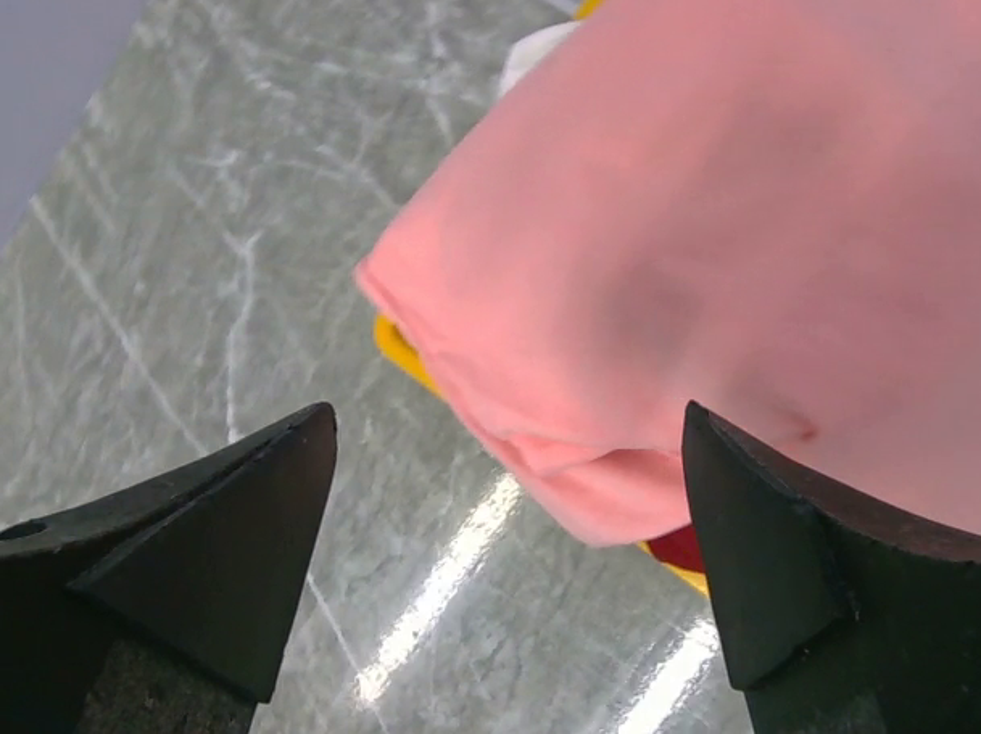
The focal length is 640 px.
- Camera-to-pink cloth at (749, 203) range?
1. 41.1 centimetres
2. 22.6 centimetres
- 2. 22.6 centimetres
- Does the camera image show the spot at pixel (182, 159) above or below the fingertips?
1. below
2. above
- 2. above
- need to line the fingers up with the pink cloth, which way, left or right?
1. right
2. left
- 1. right
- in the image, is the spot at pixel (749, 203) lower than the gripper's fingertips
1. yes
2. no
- 2. no
